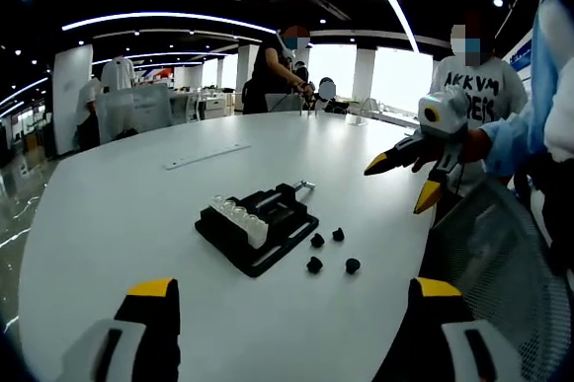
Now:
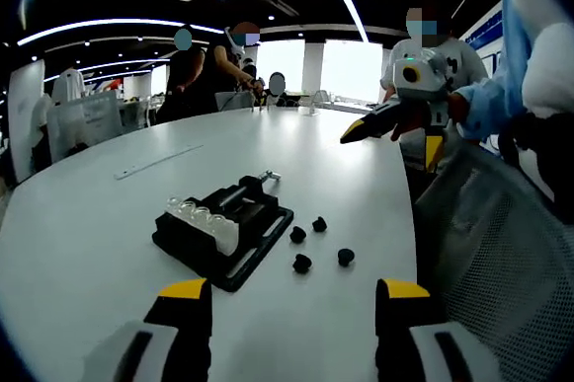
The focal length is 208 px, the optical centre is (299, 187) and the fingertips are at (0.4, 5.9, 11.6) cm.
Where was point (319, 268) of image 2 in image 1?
[329, 271]
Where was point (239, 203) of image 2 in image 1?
[273, 207]
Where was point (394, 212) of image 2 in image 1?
[413, 233]
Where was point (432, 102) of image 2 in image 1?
[448, 142]
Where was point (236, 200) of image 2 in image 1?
[271, 204]
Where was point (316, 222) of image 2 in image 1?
[336, 232]
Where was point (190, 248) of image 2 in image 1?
[226, 238]
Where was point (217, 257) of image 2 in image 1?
[247, 248]
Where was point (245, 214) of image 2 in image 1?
[277, 217]
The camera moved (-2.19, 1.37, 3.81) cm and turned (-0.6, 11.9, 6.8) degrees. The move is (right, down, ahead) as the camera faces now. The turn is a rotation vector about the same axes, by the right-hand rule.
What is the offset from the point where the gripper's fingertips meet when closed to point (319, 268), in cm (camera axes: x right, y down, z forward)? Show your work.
Same point in image 1: (329, 271)
Lens distortion: too large to triangulate
Depth ≈ 21.1 cm
Right of the camera ≈ 2.1 cm
Down from the camera ≈ 8.7 cm
From the fingertips = (right, down, depth) - fingertips = (2.1, 8.7, 21.1) - (0.4, 5.9, 11.6) = (1.7, 2.8, 9.5) cm
Is that point where the fingertips would close? no
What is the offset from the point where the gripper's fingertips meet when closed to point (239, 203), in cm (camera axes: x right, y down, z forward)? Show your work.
Same point in image 1: (273, 207)
Lens distortion: small
Without the rotation = (273, 207) rotated by (0.6, -11.9, -6.8) degrees = (230, 211)
Disparity in x = 230 - 239 = -9 px, too small to triangulate
Depth ≈ 26.7 cm
Right of the camera ≈ -7.9 cm
Down from the camera ≈ 2.2 cm
From the fingertips = (right, down, depth) - fingertips = (-7.9, 2.2, 26.7) - (0.4, 5.9, 11.6) = (-8.3, -3.7, 15.1) cm
Is that point where the fingertips would close? no
